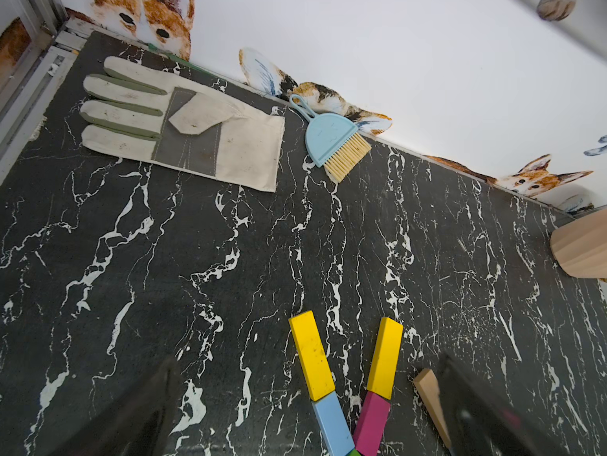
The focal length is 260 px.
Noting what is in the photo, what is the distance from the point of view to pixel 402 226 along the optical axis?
44.7 cm

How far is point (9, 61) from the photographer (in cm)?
34.8

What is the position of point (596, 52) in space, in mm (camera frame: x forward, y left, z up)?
(346, -407, 227)

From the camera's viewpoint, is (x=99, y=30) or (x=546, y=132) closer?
(x=99, y=30)

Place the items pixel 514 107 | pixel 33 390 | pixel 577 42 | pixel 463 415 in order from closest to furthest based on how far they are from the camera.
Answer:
pixel 463 415 < pixel 33 390 < pixel 577 42 < pixel 514 107

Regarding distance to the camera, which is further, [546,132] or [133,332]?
[546,132]

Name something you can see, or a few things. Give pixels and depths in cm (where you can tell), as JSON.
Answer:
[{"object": "short tan block", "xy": [430, 394], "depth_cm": 35.7}, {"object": "pink block", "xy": [370, 424], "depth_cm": 31.9}, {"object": "green block", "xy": [354, 455]}, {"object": "small blue brush", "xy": [329, 141], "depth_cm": 44.1}, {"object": "yellow bar", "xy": [311, 355], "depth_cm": 32.1}, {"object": "light blue block", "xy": [334, 424], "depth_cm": 30.5}]

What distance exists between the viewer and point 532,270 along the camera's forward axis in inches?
20.81

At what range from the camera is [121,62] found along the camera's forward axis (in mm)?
354

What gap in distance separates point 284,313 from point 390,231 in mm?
218

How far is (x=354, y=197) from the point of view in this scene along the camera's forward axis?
430mm

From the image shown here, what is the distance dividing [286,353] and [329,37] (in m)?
0.41

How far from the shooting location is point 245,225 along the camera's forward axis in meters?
0.35

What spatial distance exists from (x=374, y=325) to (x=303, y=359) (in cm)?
11.7

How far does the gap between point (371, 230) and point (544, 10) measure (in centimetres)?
33.8

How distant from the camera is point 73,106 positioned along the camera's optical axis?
32.6 cm

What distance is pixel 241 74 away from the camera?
1.435 ft

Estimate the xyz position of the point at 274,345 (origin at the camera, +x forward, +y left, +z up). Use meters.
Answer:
(0.324, 0.035, -0.132)
